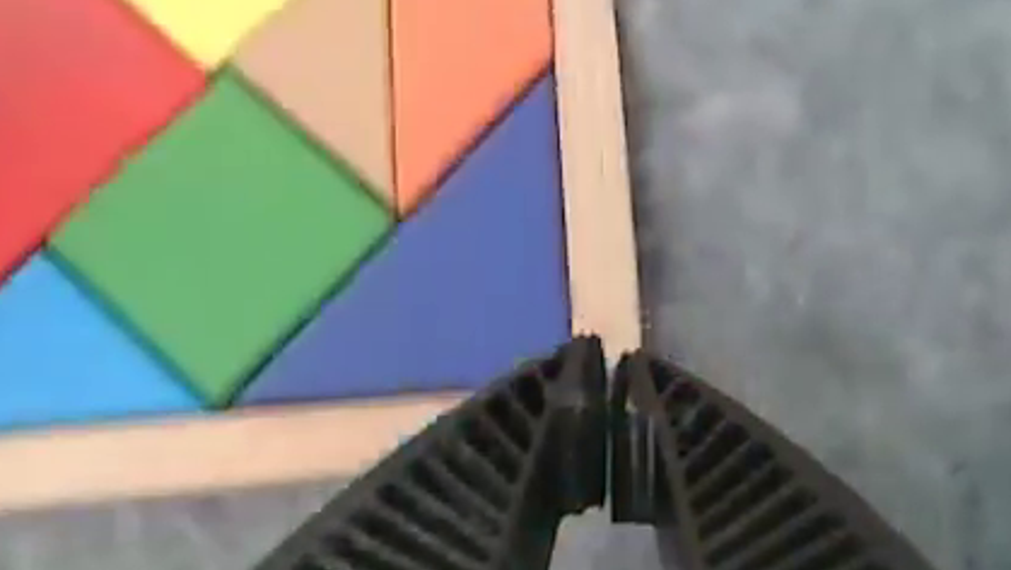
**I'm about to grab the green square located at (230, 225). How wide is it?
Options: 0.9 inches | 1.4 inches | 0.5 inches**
1.4 inches

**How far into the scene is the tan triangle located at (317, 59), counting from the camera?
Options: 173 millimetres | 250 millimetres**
173 millimetres

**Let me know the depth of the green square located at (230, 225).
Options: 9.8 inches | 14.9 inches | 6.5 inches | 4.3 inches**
6.5 inches

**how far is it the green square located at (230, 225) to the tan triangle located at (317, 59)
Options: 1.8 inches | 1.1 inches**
1.1 inches

